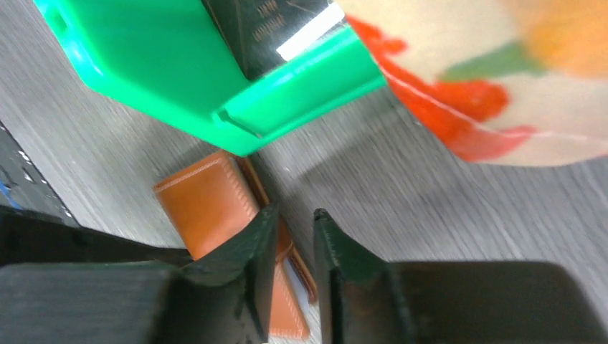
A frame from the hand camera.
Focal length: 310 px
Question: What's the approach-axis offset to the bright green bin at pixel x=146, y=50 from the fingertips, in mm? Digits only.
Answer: 9

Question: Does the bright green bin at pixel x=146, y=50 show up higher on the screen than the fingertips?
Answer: yes

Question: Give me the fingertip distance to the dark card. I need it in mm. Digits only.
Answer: 81

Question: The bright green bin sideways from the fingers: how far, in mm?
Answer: left by 44

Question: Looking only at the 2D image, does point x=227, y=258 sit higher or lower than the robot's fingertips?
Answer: lower

